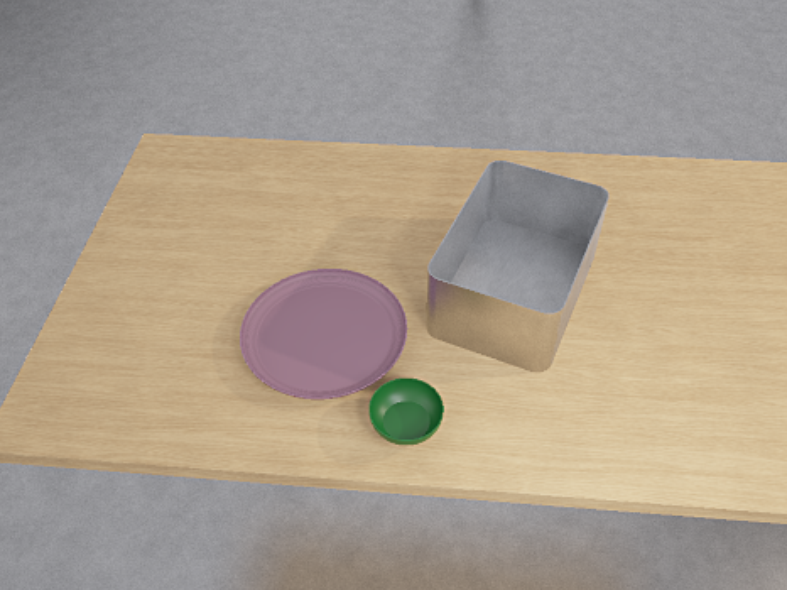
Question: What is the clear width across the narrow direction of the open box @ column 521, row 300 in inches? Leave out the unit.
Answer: 7.5

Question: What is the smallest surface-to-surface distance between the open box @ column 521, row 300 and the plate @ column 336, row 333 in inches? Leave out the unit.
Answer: 1.2

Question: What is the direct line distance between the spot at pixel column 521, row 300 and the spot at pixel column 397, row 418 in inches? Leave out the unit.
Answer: 11.3

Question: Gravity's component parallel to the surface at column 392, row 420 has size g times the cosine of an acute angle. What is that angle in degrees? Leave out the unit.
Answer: 88

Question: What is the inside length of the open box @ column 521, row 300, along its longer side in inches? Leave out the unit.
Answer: 10.9

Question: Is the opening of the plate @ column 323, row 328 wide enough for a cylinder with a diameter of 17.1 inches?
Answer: no

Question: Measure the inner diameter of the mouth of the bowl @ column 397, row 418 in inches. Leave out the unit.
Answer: 3.8

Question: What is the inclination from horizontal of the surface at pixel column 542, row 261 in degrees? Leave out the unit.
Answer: 0

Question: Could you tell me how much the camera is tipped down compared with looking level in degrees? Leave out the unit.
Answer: 48

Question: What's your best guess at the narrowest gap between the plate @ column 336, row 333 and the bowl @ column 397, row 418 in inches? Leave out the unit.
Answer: 0.9

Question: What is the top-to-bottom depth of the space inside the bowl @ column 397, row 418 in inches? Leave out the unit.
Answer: 1.2

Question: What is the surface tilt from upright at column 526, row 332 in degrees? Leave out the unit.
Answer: 0

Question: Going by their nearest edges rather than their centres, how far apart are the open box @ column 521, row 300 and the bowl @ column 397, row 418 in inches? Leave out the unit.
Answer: 4.0

